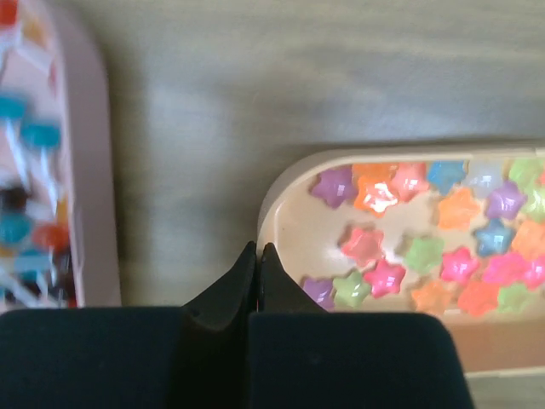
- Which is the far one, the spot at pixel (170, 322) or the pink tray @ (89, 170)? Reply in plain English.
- Given the spot at pixel (170, 322) and the pink tray @ (89, 170), the farther one from the lens is the pink tray @ (89, 170).
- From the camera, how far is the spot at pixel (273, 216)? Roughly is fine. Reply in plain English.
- Measured from the camera, the spot at pixel (273, 216) is 158mm away.
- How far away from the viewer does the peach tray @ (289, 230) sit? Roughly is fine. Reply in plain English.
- The distance from the camera to the peach tray @ (289, 230) is 167mm.
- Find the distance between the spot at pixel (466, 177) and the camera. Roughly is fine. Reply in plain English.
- The spot at pixel (466, 177) sits 164mm from the camera.
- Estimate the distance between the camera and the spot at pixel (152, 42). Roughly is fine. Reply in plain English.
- The range from the camera to the spot at pixel (152, 42) is 145mm.
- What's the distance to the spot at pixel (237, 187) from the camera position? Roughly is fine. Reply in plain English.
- From where the picture was taken, the spot at pixel (237, 187) is about 164mm away.
